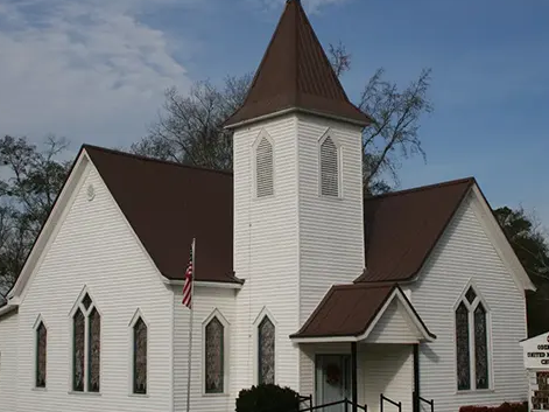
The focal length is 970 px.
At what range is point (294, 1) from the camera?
2949 cm

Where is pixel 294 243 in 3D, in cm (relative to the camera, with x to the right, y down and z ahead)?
(54, 101, 2644)

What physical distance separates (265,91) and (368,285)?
6543 millimetres

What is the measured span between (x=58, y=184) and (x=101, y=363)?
101 ft

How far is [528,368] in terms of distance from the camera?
25888 mm

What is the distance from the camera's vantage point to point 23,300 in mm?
32777

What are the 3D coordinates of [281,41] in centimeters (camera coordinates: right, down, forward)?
(21, -495, 2925)

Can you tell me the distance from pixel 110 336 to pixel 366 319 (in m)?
8.18

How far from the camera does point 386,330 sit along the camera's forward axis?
25.0m

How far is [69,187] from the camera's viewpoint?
30.8 m

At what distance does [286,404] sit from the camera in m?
24.9

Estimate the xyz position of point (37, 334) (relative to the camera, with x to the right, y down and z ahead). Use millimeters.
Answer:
(-7758, 4203, 31976)

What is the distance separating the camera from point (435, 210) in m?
29.1

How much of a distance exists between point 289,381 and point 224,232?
561cm

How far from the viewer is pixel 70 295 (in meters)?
30.4

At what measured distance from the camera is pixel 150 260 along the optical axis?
87.6ft

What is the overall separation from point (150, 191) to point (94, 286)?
10.8 feet

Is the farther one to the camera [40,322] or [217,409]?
[40,322]

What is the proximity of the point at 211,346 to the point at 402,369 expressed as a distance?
528 centimetres

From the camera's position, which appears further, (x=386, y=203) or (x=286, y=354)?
(x=386, y=203)
